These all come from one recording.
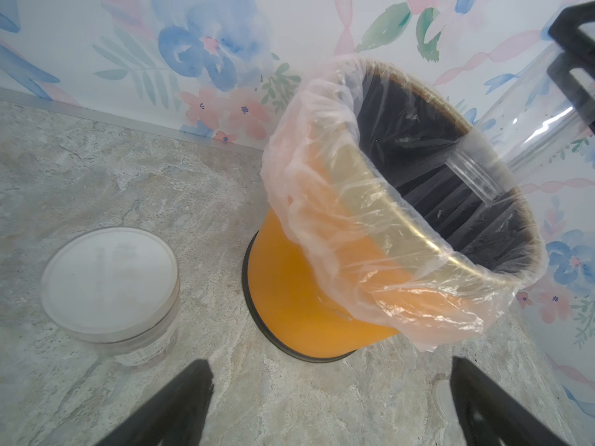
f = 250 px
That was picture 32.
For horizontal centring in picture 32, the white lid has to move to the right.
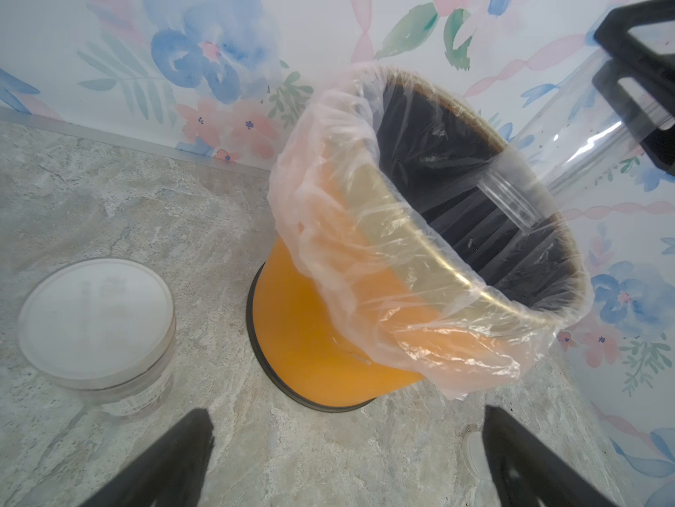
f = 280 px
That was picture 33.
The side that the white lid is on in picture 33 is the left.
